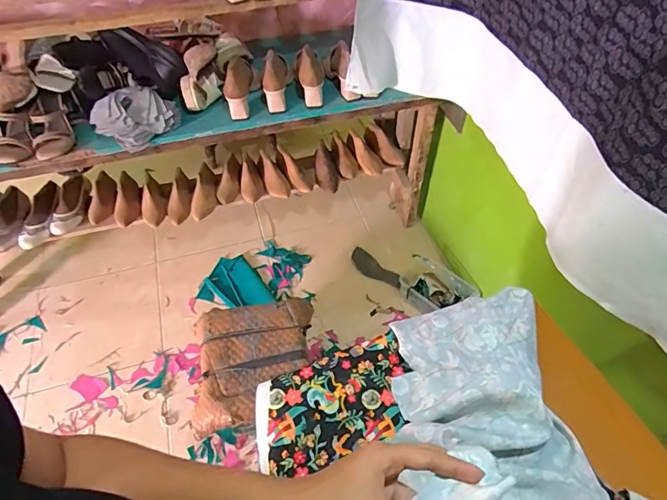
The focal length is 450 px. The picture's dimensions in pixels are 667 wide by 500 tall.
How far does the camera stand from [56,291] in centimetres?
165.3

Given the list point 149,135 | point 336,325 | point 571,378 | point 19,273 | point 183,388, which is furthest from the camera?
point 19,273

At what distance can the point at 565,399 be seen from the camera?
0.71 m

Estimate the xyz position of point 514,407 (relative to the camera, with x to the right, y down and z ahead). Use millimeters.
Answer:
(229, 200, 552)

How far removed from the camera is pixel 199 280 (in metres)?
1.65

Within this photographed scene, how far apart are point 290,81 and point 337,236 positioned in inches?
25.40

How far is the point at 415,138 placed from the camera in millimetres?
1512

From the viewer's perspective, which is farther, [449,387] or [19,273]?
[19,273]

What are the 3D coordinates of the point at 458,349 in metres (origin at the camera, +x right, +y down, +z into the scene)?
(0.184, 0.147, 0.647)

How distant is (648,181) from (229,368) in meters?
0.96

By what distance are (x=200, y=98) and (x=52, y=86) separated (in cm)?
36.9

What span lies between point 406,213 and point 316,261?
0.40 metres

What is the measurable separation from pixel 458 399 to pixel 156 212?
1261 mm

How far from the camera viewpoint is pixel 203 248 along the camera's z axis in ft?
5.76

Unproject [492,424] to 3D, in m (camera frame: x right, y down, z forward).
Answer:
(0.207, 0.228, 0.569)

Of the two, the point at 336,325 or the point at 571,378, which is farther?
the point at 336,325

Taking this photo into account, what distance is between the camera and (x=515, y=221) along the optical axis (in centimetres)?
144.8

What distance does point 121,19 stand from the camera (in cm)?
109.7

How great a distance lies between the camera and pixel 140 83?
1.22 metres

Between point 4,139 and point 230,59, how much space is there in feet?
1.92

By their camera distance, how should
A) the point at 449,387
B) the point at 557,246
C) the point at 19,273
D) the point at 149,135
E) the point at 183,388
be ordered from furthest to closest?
the point at 19,273 > the point at 183,388 > the point at 149,135 > the point at 557,246 > the point at 449,387

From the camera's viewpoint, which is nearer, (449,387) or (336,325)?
(449,387)

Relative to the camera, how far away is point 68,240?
1.75 m
